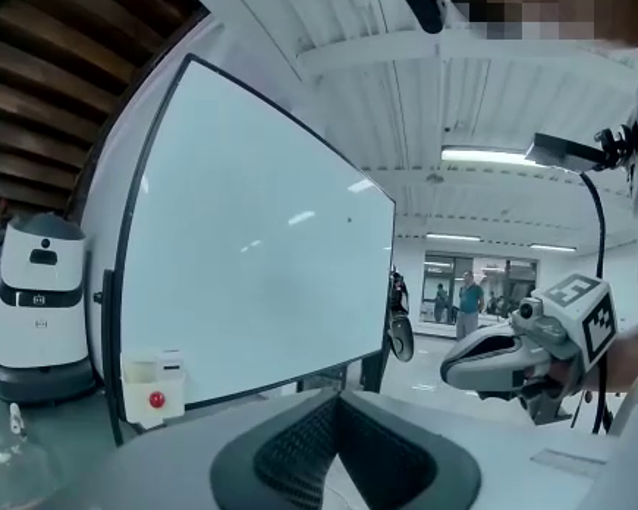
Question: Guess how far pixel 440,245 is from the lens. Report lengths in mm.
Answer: Roughly 4295 mm from the viewpoint.

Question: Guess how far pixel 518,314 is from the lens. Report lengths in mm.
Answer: Roughly 194 mm from the viewpoint.

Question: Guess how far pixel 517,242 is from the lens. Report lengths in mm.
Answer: Roughly 3700 mm from the viewpoint.

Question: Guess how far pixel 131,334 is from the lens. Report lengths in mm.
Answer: Roughly 375 mm from the viewpoint.

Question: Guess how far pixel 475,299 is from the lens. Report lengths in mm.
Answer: Roughly 3368 mm from the viewpoint.

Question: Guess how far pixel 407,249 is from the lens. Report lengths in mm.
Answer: Roughly 4468 mm from the viewpoint.

